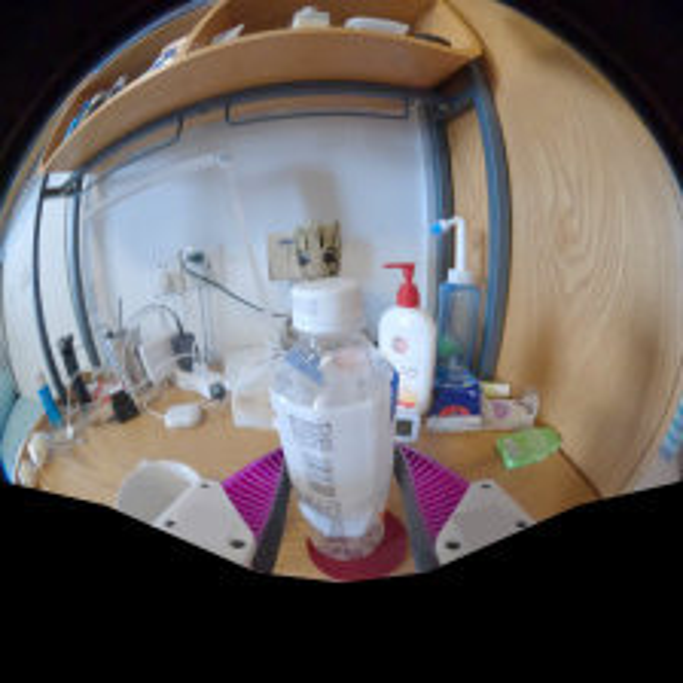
the white pump bottle at (x=404, y=336)-the white wall at (x=214, y=199) closer to camera = the white pump bottle
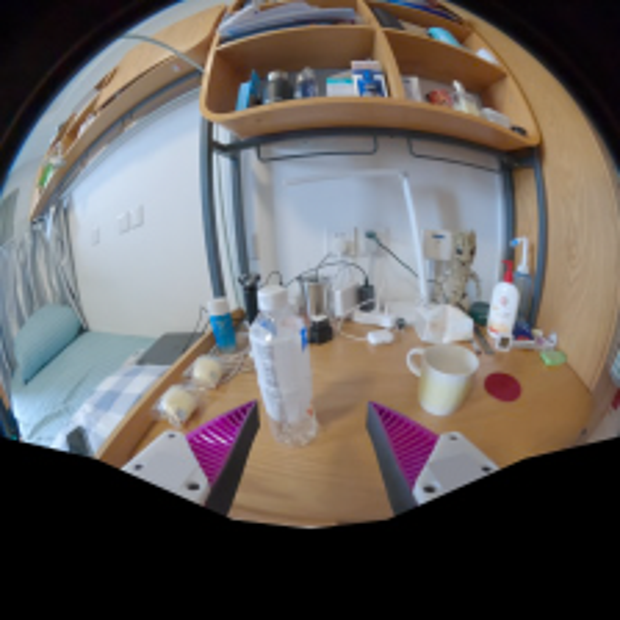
the surface at (x=463, y=197)-the white cup at (x=441, y=375) closer to camera = the white cup at (x=441, y=375)
